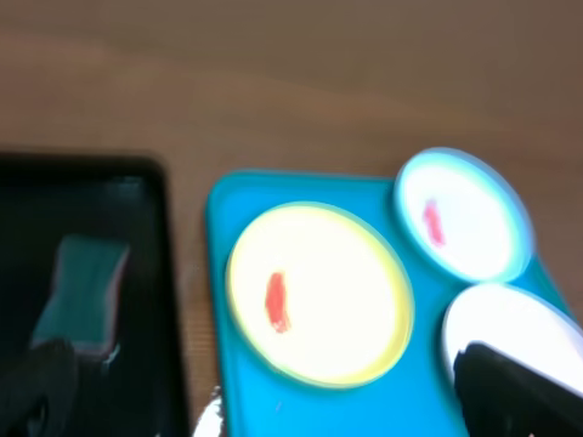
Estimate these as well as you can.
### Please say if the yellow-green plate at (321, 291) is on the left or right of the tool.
right

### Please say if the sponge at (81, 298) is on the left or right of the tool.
left

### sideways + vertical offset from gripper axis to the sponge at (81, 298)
left 14.3 centimeters; down 11.6 centimeters

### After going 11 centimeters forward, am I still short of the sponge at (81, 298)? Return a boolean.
true

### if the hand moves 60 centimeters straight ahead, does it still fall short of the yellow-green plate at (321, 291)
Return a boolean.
false

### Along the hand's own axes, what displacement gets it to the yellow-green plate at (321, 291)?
right 5.3 centimeters; down 16.4 centimeters; forward 24.9 centimeters

